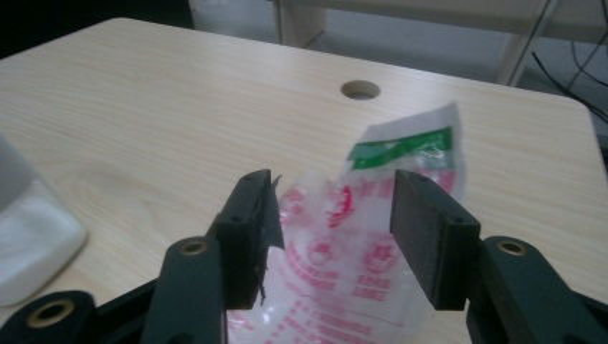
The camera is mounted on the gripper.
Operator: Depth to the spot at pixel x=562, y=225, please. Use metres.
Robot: 0.241 metres
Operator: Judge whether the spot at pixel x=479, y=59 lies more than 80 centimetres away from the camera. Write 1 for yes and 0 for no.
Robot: 1
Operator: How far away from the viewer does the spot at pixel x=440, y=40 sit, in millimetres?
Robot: 2074 millimetres
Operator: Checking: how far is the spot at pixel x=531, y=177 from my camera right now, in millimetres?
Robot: 279 millimetres
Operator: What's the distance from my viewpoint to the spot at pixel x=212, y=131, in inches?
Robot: 13.6 inches
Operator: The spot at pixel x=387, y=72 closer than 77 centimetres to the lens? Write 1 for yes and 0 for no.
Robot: 1
